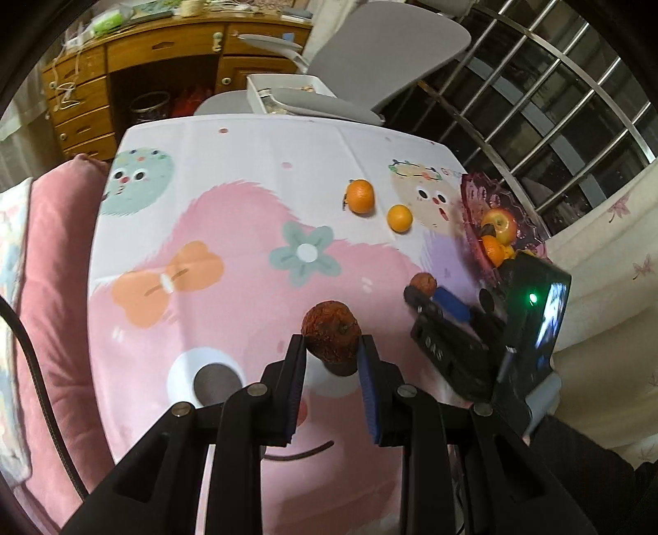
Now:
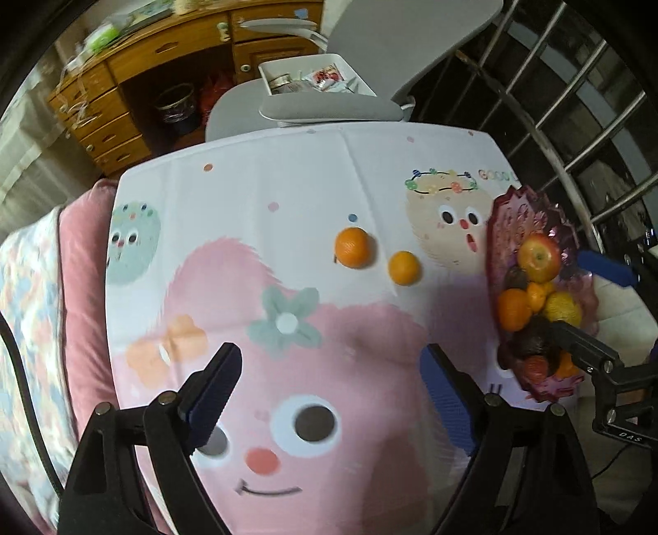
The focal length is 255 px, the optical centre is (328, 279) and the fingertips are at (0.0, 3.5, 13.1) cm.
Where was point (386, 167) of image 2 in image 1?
[373, 154]
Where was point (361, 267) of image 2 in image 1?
[365, 216]
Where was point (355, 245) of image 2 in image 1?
[365, 194]
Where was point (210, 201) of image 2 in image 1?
[226, 154]
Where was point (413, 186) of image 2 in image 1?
[395, 170]
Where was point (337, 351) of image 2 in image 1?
[354, 280]
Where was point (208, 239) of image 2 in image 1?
[225, 181]
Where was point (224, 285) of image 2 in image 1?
[243, 218]
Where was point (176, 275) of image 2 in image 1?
[190, 207]
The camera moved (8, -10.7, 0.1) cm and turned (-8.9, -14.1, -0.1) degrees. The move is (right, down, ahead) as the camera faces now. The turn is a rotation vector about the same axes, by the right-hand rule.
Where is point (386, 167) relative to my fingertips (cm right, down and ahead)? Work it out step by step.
Same point in image 1: (373, 154)
Lens distortion: too large to triangulate
Depth by eye ≈ 30.5 cm
Right of the camera ≈ 7.7 cm
Down from the camera ≈ -14.7 cm
From the fingertips = (right, down, depth) - fingertips = (7.7, -14.7, 30.5) - (0.0, 3.5, 13.1) = (7.7, -18.2, 17.4) cm
Between the fingers? no
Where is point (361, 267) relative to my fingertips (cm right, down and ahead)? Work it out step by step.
Same point in image 1: (365, 216)
Lens distortion: small
Without the rotation = (365, 216) rotated by (8.9, 14.1, 0.1) degrees = (437, 165)
Parallax in y = 165 - 267 = -102 px
Pixels from centre = 165 - 279 = -114 px
Depth = (focal length × move down - pixels from centre × move ahead) / parallax = (255 × (-10.7) - (-114) × 0.1) / (-102) = (-2728.5 - (-11.4)) / (-102) = -2717.1 / (-102) = 26.6 cm
Right of the camera = (x - centre x) × depth / focal length = (361 - 328) × 26.6 / 255 = 3.4 cm
Down from the camera = (y - centre y) × depth / focal length = (267 - 279) × 26.6 / 255 = -1.3 cm
From the fingertips = (right, down, depth) - fingertips = (3.4, -1.3, 26.6) - (0.0, 3.5, 13.1) = (3.4, -4.8, 13.5) cm
Between the fingers? no
